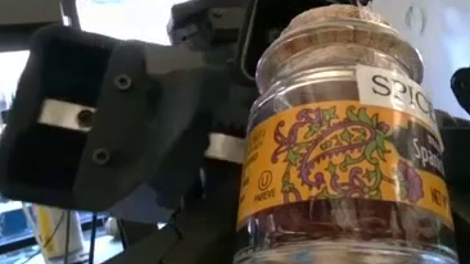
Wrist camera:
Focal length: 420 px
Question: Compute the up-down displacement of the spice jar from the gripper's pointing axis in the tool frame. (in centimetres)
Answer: Looks like 2.4 cm up.

